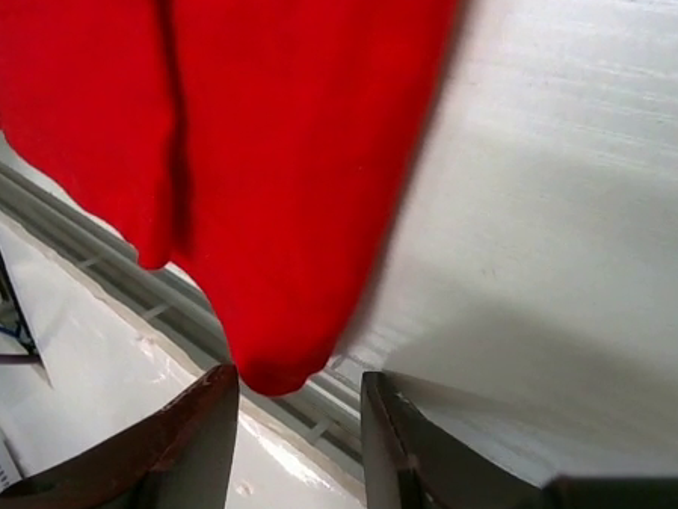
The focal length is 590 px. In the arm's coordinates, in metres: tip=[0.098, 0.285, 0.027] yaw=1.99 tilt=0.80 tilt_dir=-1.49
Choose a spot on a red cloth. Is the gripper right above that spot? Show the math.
Red cloth: pixel (227, 101)
Where the gripper would land: (312, 378)
Gap right in the picture ≈ -0.026 m
Gap up in the picture ≈ 0.064 m
Picture right, in the arm's axes = (cos(yaw), sin(yaw)) = (cos(1.99), sin(1.99)) = (-0.407, 0.913)
Picture up, in the arm's axes = (-sin(yaw), cos(yaw)) = (-0.913, -0.407)
Move = gap right · picture right + gap up · picture up = -0.026 · (-0.407, 0.913) + 0.064 · (-0.913, -0.407) = (-0.048, -0.050) m
New position = tip + move = (0.098, 0.285) + (-0.048, -0.050) = (0.050, 0.235) m
Distance to move = √((-0.048)² + (-0.050)²) = 0.069 m
Lined up (within 0.02 m)? 0.069 ≥ 0.02, so no
